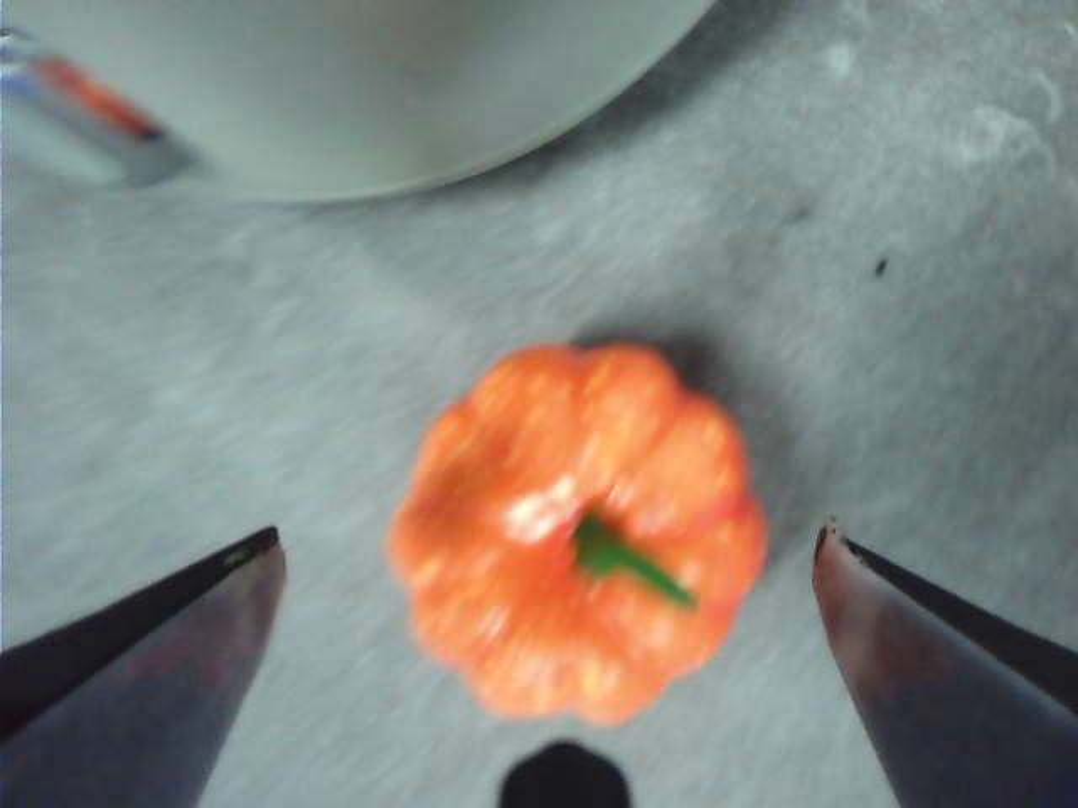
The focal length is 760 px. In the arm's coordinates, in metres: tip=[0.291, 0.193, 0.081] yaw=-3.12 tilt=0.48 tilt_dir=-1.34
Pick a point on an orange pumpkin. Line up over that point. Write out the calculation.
Orange pumpkin: pixel (578, 537)
Going straight down, the gripper lands at: (563, 537)
Gap right in the picture: about 0.004 m
Gap up in the picture: about 0.000 m
Picture right, in the arm's axes = (cos(yaw), sin(yaw)) = (cos(-3.12), sin(-3.12)) = (-1.000, -0.022)
Picture up, in the arm's axes = (-sin(yaw), cos(yaw)) = (0.022, -1.000)
Move = gap right * picture right + gap up * picture up = 0.004 * (-1.000, -0.022) + 0.000 * (0.022, -1.000) = (-0.004, 0.000) m
Goal = tip + move = (0.291, 0.193) + (-0.004, 0.000) = (0.287, 0.193) m
Length of the move = sqrt((-0.004)^2 + 0.000^2) = 0.004 m
Lined up before moving (within 0.02 m)? 0.004 < 0.02, so yes
